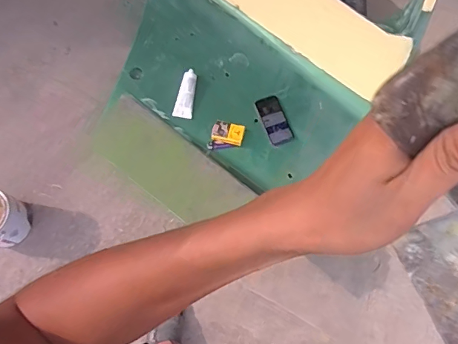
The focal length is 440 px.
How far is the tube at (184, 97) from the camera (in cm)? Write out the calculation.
Edge pixels: (190, 68), (183, 119)
Real size ≈ 14.7 cm
Size in the image = sqrt((190 - 183)^2 + (119 - 68)^2) = 51 px
Depth = focal length * real size / size in the image = 440 * 14.7 / 51 = 126.8 cm
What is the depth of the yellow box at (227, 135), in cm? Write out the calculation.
Edge pixels: (211, 133), (244, 133)
Real size ≈ 9.6 cm
Size in the image = 244 - 211 = 33 px
Depth = focal length * real size / size in the image = 440 * 9.6 / 33 = 128.0 cm
